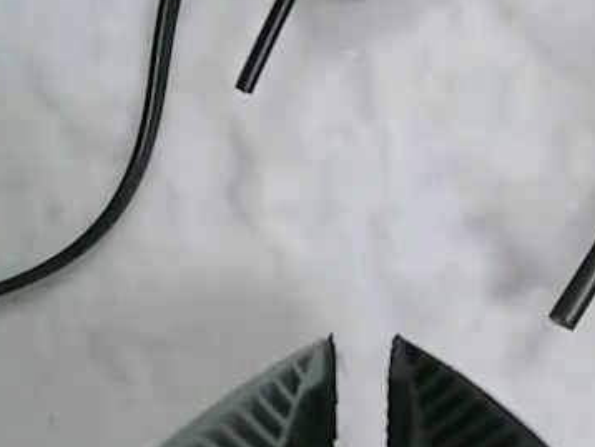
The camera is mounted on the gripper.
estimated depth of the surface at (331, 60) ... 148 mm
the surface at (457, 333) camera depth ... 145 mm
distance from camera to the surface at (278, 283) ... 154 mm
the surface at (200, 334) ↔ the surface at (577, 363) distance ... 75 mm
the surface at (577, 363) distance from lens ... 140 mm
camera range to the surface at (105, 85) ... 162 mm
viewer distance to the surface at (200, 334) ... 158 mm
